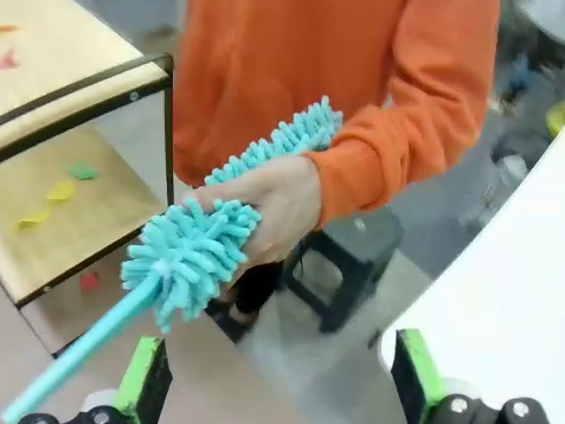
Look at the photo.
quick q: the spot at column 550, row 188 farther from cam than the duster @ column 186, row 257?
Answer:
Yes.
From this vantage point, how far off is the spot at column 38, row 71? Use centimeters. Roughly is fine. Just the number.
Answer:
31
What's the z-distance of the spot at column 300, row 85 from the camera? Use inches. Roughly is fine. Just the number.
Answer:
22
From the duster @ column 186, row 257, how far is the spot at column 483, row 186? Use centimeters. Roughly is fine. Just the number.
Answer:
241
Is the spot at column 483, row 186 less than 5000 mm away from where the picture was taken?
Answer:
Yes.
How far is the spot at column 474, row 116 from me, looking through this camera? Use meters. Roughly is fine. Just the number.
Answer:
0.46
